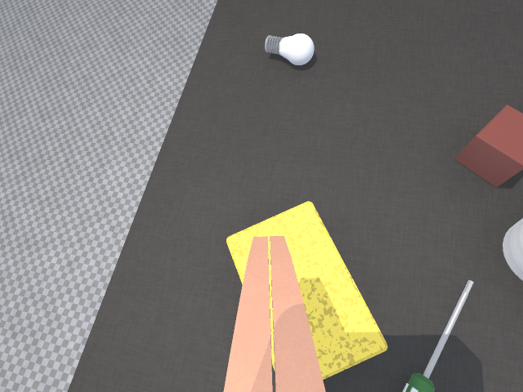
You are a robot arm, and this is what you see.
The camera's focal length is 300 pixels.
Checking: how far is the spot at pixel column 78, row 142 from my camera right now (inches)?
61.0 inches
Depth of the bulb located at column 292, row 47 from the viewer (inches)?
11.8 inches
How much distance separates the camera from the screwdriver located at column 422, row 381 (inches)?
7.6 inches
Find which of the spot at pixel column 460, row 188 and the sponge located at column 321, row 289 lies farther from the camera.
the spot at pixel column 460, row 188
